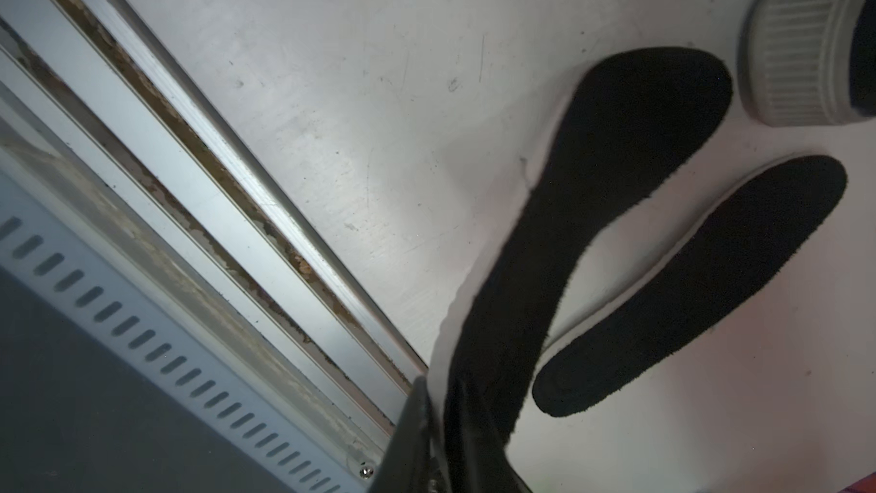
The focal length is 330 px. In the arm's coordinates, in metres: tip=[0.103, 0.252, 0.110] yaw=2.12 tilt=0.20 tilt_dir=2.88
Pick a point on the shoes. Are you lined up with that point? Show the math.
Shoes: at (803, 40)
Going straight down, the gripper lands at: (425, 238)
Error right in the picture ≈ 0.168 m
Error up in the picture ≈ 0.098 m
Picture right, in the arm's axes = (cos(yaw), sin(yaw)) = (cos(2.12), sin(2.12)) = (-0.522, 0.853)
Picture up, in the arm's axes = (-sin(yaw), cos(yaw)) = (-0.853, -0.522)
Move = error right × picture right + error up × picture up = 0.168 × (-0.522, 0.853) + 0.098 × (-0.853, -0.522) = (-0.171, 0.092) m
New position = tip + move = (0.103, 0.252) + (-0.171, 0.092) = (-0.068, 0.344) m
Distance to move = √((-0.171)² + 0.092²) = 0.194 m
Lined up (within 0.02 m)? 0.194 ≥ 0.02, so no
